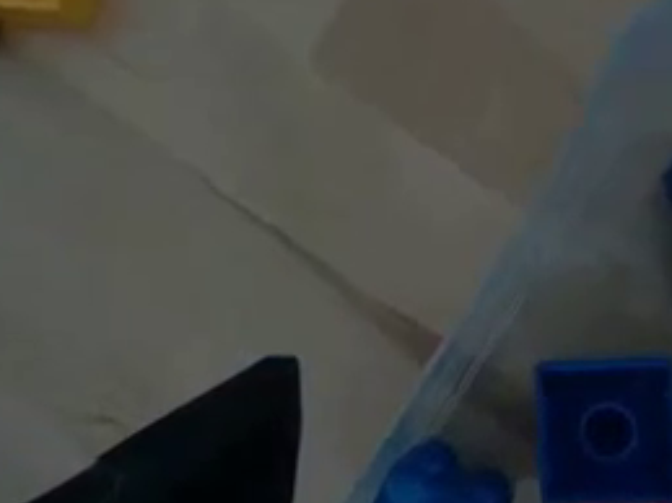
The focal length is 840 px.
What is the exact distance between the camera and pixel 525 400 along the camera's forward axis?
23.7 centimetres

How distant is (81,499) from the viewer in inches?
2.73

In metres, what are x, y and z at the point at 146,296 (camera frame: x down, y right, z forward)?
(0.014, -0.057, 0.267)

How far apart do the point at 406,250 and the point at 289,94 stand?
0.06 meters

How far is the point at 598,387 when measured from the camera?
0.629 feet

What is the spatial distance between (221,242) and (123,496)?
19.5 cm

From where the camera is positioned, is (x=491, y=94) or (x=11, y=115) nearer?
(x=491, y=94)

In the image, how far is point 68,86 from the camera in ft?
0.91

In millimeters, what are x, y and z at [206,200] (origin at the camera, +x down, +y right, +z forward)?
(-15, -39, 264)

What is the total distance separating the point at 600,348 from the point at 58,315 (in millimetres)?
167

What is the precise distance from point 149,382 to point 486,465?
0.10m

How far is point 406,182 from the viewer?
0.25 metres

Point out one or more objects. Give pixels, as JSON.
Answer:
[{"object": "clear bin", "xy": [626, 60]}]

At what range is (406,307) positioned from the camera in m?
0.25

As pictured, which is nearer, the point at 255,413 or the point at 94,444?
the point at 255,413

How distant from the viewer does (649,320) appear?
9.05 inches

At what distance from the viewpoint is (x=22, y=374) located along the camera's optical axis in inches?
10.87

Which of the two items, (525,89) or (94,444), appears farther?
(94,444)
